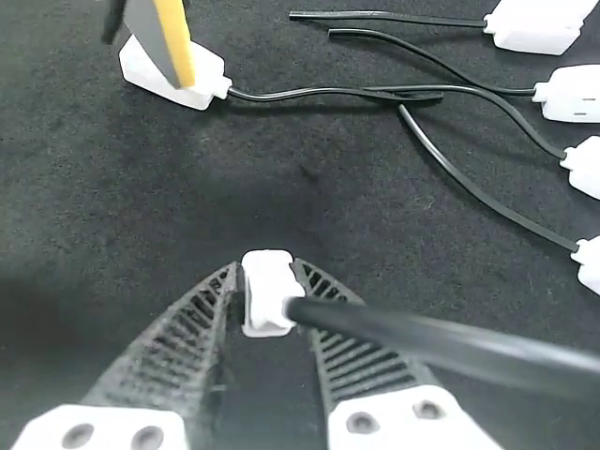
Operator: Less than 5 cm from the camera: is that where the small white plug at (265,298) is? Answer yes or no.
Robot: no
Operator: Give an estimate of the distance between the black table at (308,188) and the small white plug at (265,298). Use centimetres. Round it.
Robot: 11 cm
Operator: Range to the black table at (308,188)? Use centimetres. Round it.
Robot: 22 cm
Operator: Given 12 cm, is pixel (335,217) nearer the camera than that? Answer yes or no.
Robot: no
